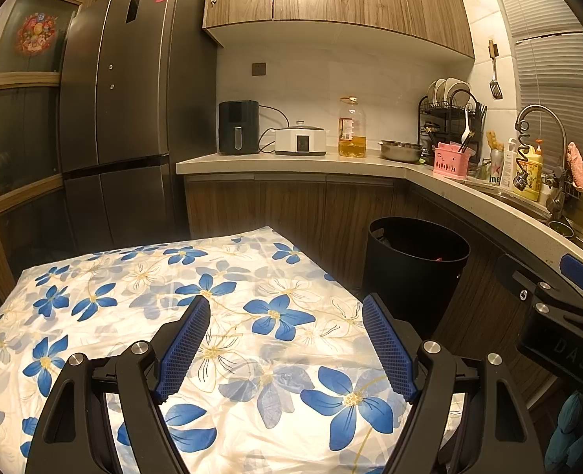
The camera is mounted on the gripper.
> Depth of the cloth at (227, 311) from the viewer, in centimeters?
About 32.8 cm.
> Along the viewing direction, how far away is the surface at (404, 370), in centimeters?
About 7.0 cm.
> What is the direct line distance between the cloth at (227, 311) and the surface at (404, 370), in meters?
About 0.296 m.
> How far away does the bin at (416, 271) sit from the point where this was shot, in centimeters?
About 36.1 cm.
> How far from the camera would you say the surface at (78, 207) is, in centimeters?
About 87.1 cm.
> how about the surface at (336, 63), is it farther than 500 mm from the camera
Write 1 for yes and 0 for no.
1
